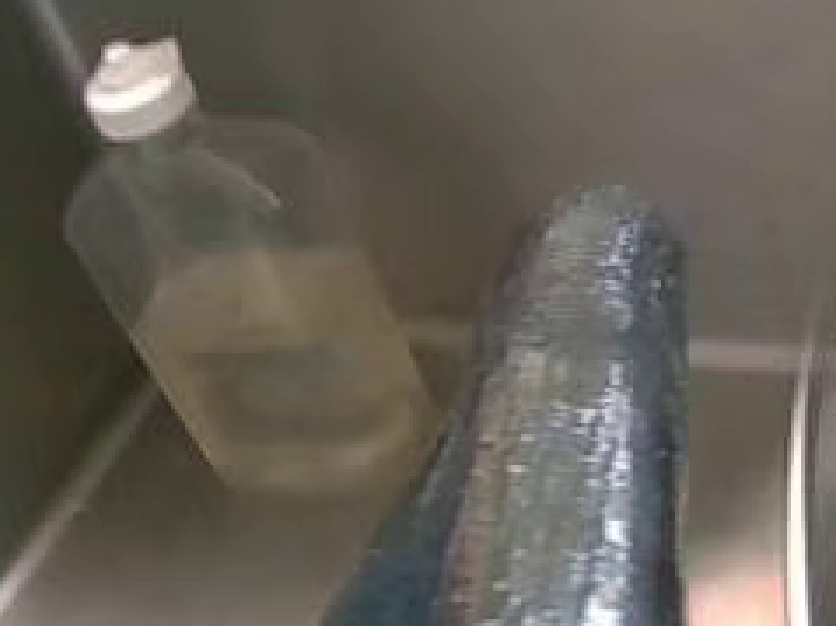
Q1. Is the width of the bottle at pixel <208, 225> above 0.2 m? Answer yes or no.
A1. no

